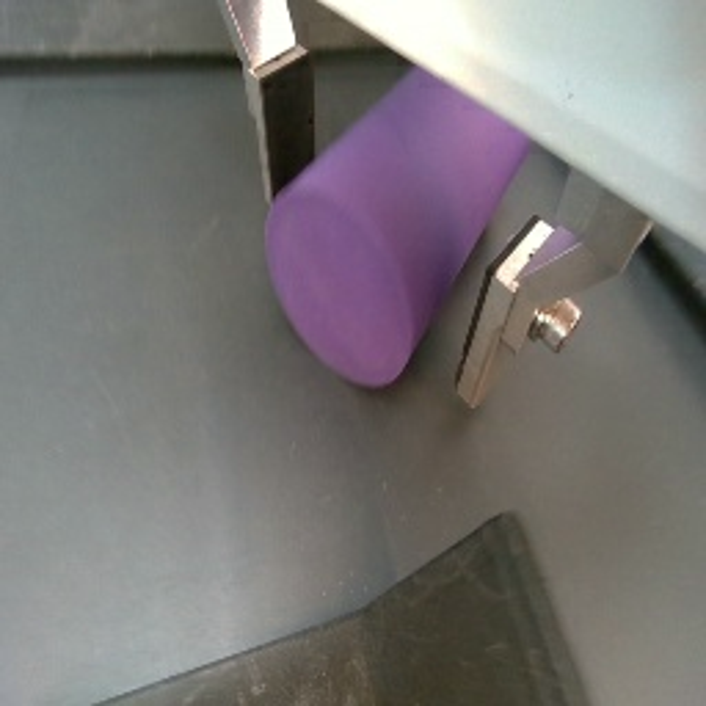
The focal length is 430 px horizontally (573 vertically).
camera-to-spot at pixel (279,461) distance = 0.124 m
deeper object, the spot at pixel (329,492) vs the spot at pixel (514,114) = The spot at pixel (329,492)
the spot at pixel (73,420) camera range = 0.124 m
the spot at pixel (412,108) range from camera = 0.135 m
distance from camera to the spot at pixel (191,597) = 0.105 m
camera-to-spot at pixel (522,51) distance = 0.065 m
